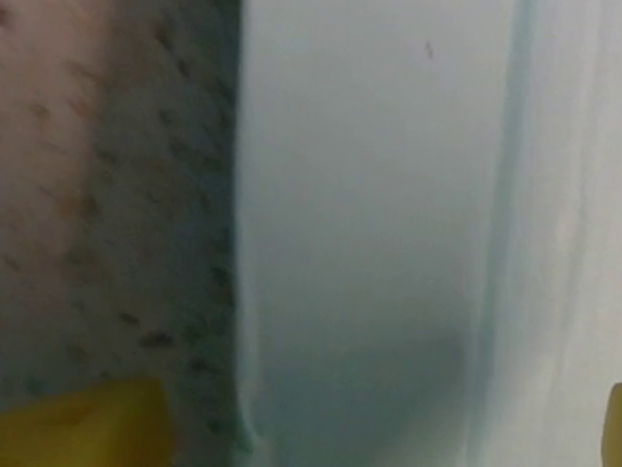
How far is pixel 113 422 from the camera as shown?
0.272 feet

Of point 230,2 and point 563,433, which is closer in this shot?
point 230,2

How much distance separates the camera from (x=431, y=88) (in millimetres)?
97

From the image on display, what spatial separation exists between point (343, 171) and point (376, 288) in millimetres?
18

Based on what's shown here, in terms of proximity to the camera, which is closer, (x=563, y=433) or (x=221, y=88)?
(x=221, y=88)

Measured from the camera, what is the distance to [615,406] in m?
0.089

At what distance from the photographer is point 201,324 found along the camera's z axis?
105 mm

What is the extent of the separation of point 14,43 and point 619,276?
88 millimetres

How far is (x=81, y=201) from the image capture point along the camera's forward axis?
0.098 m

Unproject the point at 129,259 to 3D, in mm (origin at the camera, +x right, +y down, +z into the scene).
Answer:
(-24, 3, 101)

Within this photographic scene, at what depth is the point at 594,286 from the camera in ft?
0.357

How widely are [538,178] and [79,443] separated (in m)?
0.066

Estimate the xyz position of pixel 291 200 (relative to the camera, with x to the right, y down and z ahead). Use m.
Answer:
(-0.002, -0.005, 0.100)

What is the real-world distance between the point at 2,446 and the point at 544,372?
7.4 centimetres

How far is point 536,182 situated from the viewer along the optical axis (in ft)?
0.337

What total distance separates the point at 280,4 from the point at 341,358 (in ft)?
0.163

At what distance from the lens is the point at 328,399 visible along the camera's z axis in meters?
0.110

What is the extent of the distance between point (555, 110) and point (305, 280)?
4.2 cm

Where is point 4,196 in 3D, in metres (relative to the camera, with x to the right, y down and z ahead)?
(-0.038, -0.005, 0.097)

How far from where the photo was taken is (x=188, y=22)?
0.092 meters
